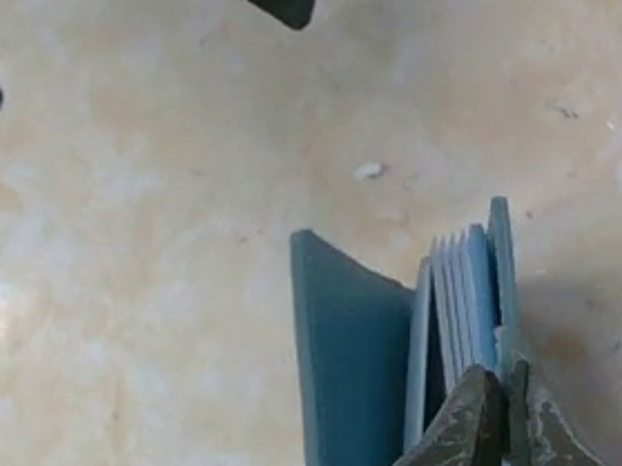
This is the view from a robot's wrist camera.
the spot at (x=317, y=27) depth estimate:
33.4cm
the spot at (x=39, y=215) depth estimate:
36.3cm
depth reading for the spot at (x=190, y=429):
31.3cm
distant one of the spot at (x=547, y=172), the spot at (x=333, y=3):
The spot at (x=333, y=3)
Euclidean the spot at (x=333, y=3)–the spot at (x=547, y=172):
10.0cm
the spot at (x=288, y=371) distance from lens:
30.3cm
